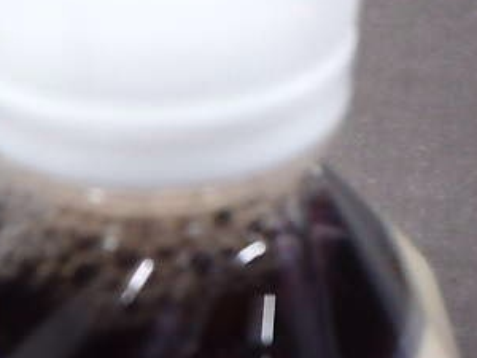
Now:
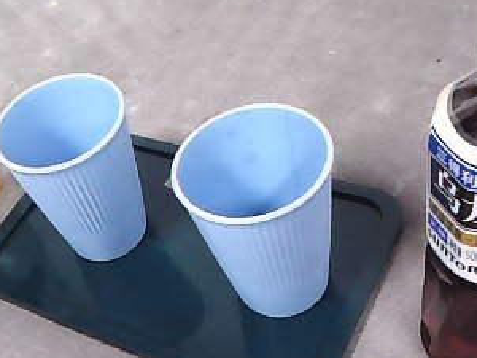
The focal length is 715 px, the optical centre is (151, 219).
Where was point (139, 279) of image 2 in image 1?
out of view
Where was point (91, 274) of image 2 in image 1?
out of view
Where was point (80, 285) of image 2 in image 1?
out of view
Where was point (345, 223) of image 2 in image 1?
out of view
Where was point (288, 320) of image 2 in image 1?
out of view
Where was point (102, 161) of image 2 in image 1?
out of view
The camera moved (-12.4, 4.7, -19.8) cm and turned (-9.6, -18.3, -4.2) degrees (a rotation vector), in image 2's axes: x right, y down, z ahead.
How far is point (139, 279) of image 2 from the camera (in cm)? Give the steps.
Match in image 1: out of view, so can't triangulate
Depth ~ 47.1 cm
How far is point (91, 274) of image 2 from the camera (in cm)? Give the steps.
Match in image 1: out of view, so can't triangulate
Depth ~ 48.3 cm
